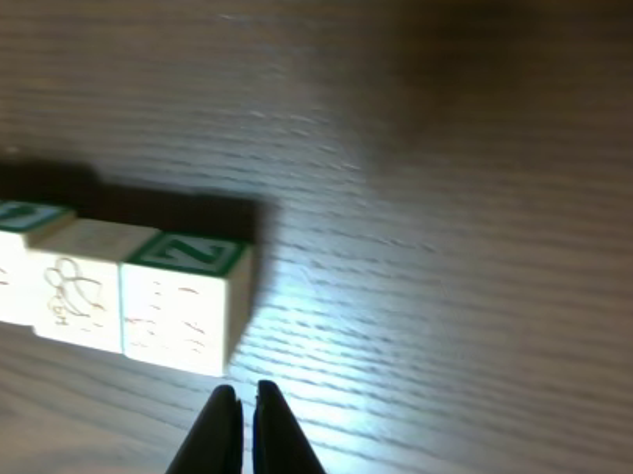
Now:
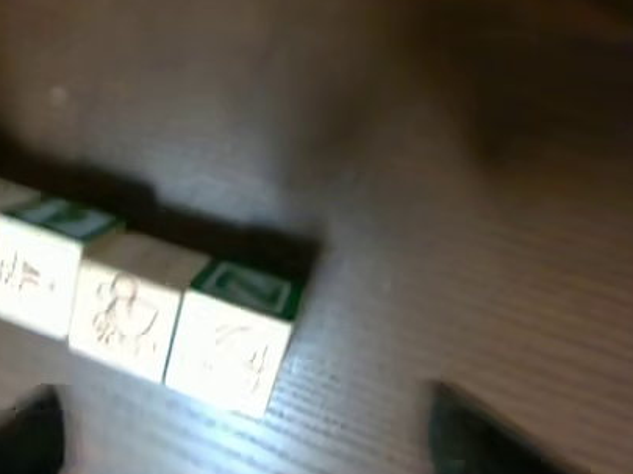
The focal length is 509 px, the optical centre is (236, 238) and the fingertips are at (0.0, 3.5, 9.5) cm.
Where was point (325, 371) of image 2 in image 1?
[290, 317]
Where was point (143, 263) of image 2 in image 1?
[85, 245]
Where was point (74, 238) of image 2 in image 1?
[15, 231]
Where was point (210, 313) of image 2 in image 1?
[147, 280]
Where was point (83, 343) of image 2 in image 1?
[46, 329]
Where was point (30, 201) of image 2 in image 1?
out of view
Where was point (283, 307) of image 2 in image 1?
[224, 263]
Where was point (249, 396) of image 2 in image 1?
[202, 353]
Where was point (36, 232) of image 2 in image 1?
out of view
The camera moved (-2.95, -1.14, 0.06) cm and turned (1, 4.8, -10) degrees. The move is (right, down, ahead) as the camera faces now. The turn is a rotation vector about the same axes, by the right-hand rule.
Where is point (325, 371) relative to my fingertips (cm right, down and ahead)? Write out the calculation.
Match in image 1: (290, 317)
Lens distortion: small
Without the rotation = (290, 317) rotated by (-1, -4.8, 10) degrees = (232, 330)
Shift in x = 232 - 325 = -93 px
Pixels from centre = 232 - 236 = -4 px
Depth = (focal length × move right - pixels from centre × move ahead) / shift = (509 × (-2.95) - (-4) × 0.06) / (-93) = (-1501.55 - (-0.24)) / (-93) = -1501.31 / (-93) = 16.1 cm
Right of the camera = (x - centre x) × depth / focal length = (325 - 236) × 16.1 / 509 = 2.8 cm
Down from the camera = (y - centre y) × depth / focal length = (371 - 238) × 16.1 / 509 = 4.2 cm
Offset = (right, down, depth) - fingertips = (2.8, 4.2, 16.1) - (0.0, 3.5, 9.5) = (2.8, 0.7, 6.6) cm
Between the fingers? no
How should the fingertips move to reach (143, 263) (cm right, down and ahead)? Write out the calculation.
Match in image 1: (85, 245)
Lens distortion: small
Without the rotation = (85, 245) rotated by (-1, -4.8, 10) degrees = (38, 223)
Shift in x = 38 - 143 = -105 px
Pixels from centre = 38 - 236 = -198 px
Depth = (focal length × move right - pixels from centre × move ahead) / shift = (509 × (-2.95) - (-198) × 0.06) / (-105) = (-1501.55 - (-11.88)) / (-105) = -1489.67 / (-105) = 14.2 cm
Right of the camera = (x - centre x) × depth / focal length = (143 - 236) × 14.2 / 509 = -2.6 cm
Down from the camera = (y - centre y) × depth / focal length = (263 - 238) × 14.2 / 509 = 0.7 cm
Offset = (right, down, depth) - fingertips = (-2.6, 0.7, 14.2) - (0.0, 3.5, 9.5) = (-2.6, -2.8, 4.7) cm
Between the fingers? no
